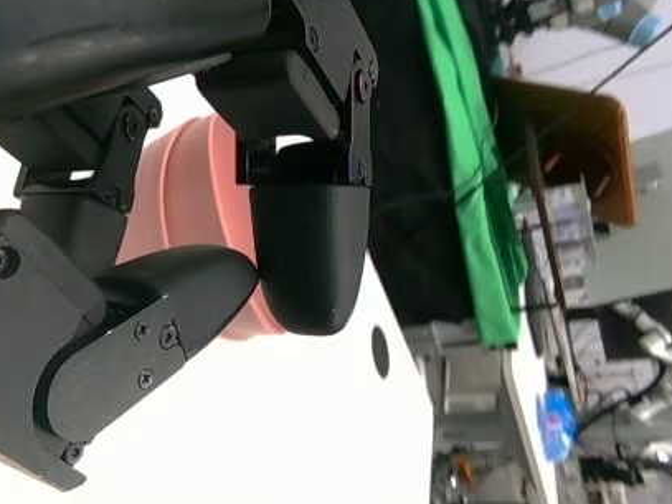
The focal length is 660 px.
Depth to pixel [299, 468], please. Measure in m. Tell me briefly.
0.496 m, roughly.
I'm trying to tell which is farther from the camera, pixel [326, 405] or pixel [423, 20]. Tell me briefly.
Pixel [423, 20] is more distant.
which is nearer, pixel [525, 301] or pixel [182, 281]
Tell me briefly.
Pixel [182, 281] sits closer.
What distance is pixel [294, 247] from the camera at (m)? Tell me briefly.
About 0.136 m from the camera.
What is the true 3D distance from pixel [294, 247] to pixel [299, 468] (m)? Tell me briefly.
Looks like 0.394 m.
